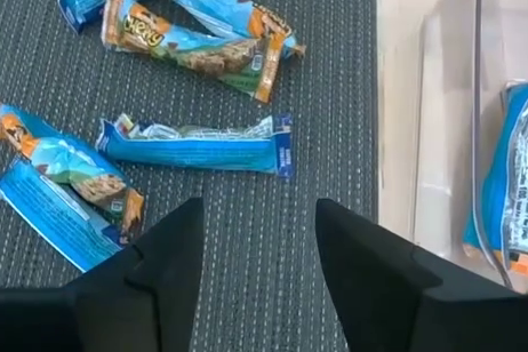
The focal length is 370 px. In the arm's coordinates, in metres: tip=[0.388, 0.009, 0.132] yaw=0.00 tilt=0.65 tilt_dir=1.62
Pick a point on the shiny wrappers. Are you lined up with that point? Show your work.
Shiny wrappers: pixel (196, 145)
Where the gripper would land if it went straight down: (248, 238)
Offset right in the picture ≈ -0.034 m
Offset up in the picture ≈ 0.057 m
Picture right, in the arm's axes = (cos(yaw), sin(yaw)) = (cos(0.00), sin(0.00)) = (1.000, 0.000)
Picture up, in the arm's axes = (-sin(yaw), cos(yaw)) = (0.000, 1.000)
Move = offset right × picture right + offset up × picture up = -0.034 × (1.000, 0.000) + 0.057 × (0.000, 1.000) = (-0.034, 0.057) m
New position = tip + move = (0.388, 0.009) + (-0.034, 0.057) = (0.354, 0.066) m
Length of the move = √((-0.034)² + 0.057²) = 0.066 m
Lined up (within 0.02 m)? 0.066 ≥ 0.02, so no
